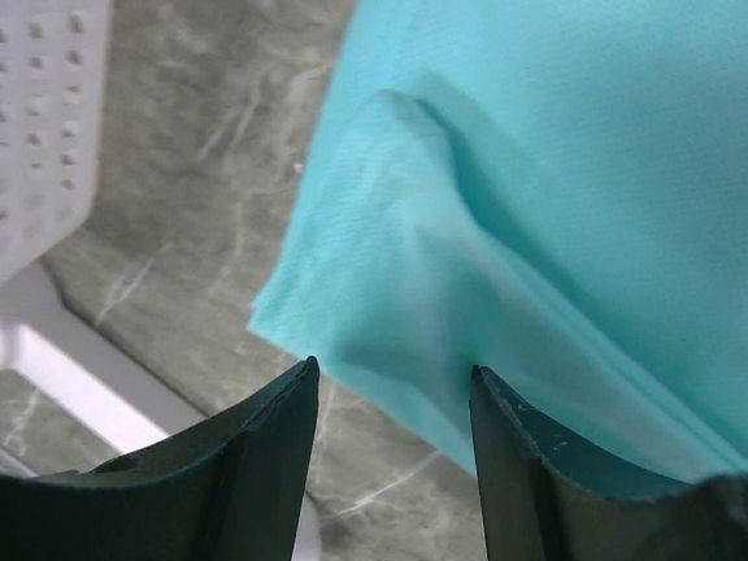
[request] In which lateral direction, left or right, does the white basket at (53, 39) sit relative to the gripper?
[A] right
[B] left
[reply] B
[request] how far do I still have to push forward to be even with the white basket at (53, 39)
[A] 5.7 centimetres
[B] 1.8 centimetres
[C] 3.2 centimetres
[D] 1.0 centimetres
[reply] A
